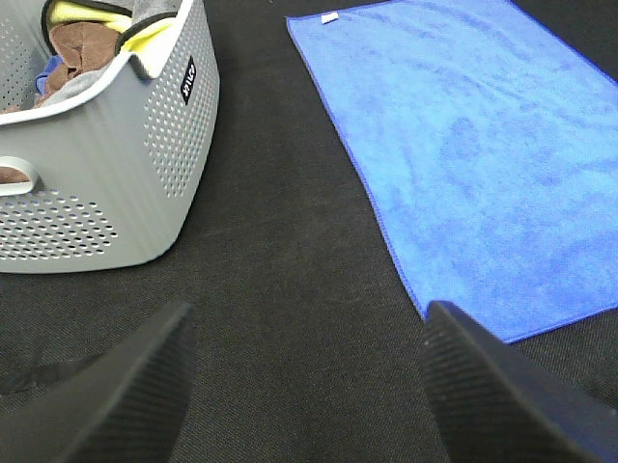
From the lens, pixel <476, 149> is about 50.9 cm away.
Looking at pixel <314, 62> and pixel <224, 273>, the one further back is pixel <314, 62>.
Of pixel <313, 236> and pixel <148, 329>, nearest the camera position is pixel <148, 329>.
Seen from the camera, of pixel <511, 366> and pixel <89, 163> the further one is pixel <89, 163>.
